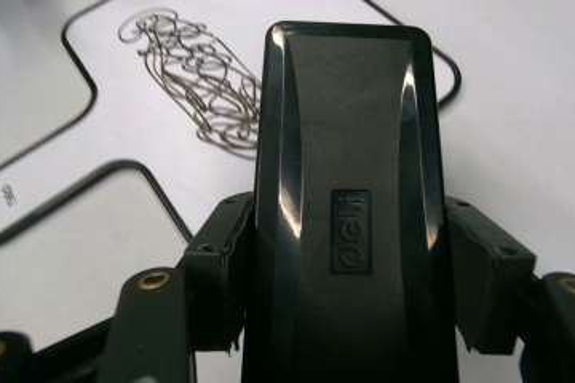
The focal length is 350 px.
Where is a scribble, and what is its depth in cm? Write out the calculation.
Location: (203, 77)
Edges: (176, 99), (232, 54)
Size in the image = sqrt((232 - 176)^2 + (99 - 54)^2) = 72 px
Real size ≈ 4.1 cm
Depth = focal length * real size / size in the image = 350 * 4.1 / 72 = 19.9 cm
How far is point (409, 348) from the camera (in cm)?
7.0
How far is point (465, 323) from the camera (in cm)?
6.9
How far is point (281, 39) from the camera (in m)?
0.088
